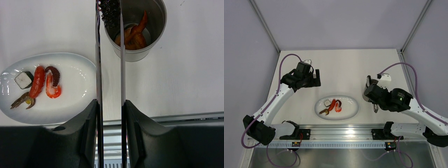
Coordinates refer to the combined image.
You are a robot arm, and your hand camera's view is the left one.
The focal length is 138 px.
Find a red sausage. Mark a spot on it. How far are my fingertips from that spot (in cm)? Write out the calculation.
Where the fingertips would meet: pixel (111, 103), depth ≈ 14.9 cm
Red sausage: pixel (36, 85), depth ≈ 38.1 cm
Forward = object depth − fingertip depth = 38.1 − 14.9 = 23.2 cm
Right of the fingertips ≈ -21.2 cm
Down from the fingertips ≈ -1.8 cm
Straight-line distance = √(forward² + right² + down²) = √(23.2² + (-21.2)² + (-1.8)²) = 31.5 cm
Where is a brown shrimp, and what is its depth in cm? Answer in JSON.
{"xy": [22, 101], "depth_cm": 40.2}
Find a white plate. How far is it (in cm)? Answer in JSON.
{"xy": [77, 101], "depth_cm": 39.5}
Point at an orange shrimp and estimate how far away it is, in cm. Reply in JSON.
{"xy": [52, 90], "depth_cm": 39.2}
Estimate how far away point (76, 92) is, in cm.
39.4
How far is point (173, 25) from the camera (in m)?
0.362
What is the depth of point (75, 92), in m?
0.394
